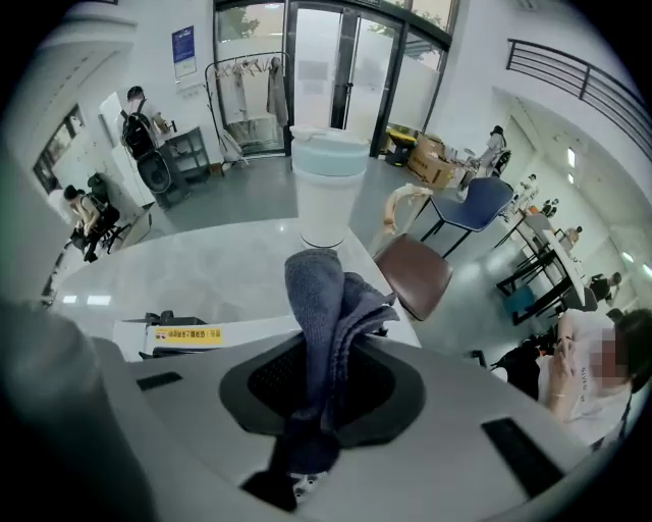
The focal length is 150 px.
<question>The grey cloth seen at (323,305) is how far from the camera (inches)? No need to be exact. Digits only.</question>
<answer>3</answer>
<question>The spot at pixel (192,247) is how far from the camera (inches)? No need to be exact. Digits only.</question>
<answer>10</answer>
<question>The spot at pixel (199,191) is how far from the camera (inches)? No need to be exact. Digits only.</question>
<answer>63</answer>
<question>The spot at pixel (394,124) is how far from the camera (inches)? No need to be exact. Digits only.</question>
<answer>81</answer>
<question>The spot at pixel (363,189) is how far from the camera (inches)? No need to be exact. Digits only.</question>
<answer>72</answer>
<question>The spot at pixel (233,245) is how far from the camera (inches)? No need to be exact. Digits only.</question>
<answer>10</answer>
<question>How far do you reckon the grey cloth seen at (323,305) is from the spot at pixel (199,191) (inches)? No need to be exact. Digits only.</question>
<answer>95</answer>
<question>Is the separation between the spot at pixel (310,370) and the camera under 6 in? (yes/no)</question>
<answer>yes</answer>
